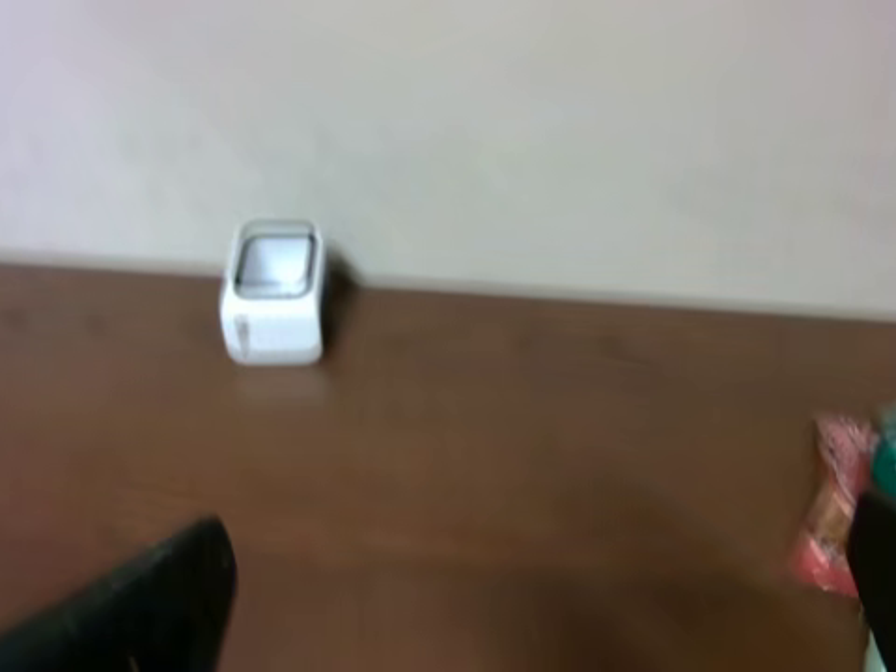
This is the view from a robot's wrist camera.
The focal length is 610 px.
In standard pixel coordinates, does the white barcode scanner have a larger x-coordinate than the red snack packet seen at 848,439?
no
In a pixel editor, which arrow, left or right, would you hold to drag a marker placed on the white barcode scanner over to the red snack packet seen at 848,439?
right
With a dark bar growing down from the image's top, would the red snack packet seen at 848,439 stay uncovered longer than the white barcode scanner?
yes
